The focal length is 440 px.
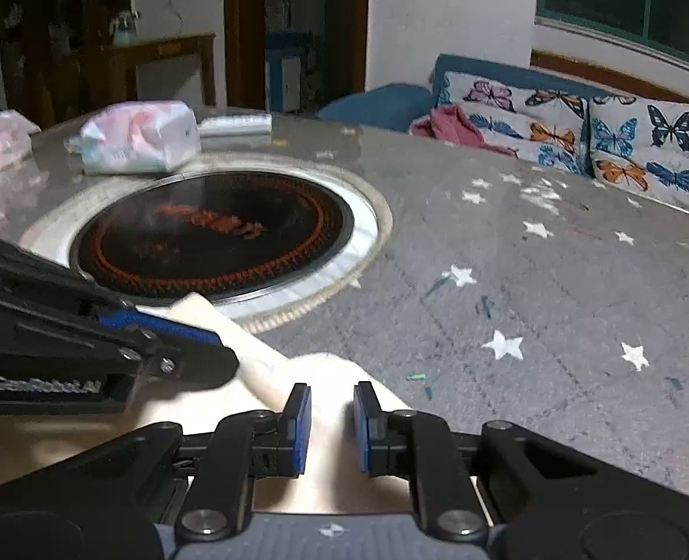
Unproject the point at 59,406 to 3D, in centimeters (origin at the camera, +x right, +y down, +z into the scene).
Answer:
(-7.4, 3.3, 9.2)

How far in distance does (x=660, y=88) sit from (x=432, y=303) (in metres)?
2.245

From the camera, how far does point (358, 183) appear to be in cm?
40.9

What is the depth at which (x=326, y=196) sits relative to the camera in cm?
38.8

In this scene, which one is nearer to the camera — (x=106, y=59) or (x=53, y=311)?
(x=53, y=311)

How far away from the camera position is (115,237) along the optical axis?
0.319 metres

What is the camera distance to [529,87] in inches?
60.55

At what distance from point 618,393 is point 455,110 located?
1.515m

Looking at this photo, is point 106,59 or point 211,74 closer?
point 106,59

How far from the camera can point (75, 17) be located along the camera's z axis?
2.607 metres

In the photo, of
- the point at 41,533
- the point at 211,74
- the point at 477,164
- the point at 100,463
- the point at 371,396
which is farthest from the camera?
the point at 211,74

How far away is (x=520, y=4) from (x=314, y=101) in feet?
7.574

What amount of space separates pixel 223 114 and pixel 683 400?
702 mm

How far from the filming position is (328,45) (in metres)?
3.351

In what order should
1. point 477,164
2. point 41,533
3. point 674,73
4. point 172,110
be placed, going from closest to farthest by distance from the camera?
point 41,533, point 172,110, point 477,164, point 674,73

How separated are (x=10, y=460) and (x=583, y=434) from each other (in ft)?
0.848

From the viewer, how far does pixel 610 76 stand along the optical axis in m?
1.629

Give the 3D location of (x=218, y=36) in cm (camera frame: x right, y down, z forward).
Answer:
(-71.5, -141.5, 215.9)

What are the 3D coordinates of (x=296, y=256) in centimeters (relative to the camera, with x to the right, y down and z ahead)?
(-3.3, -1.6, 30.1)

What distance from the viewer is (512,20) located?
1.572m

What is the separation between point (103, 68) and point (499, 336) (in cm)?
224.4

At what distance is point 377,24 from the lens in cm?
181.7

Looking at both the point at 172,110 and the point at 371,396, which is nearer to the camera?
the point at 371,396
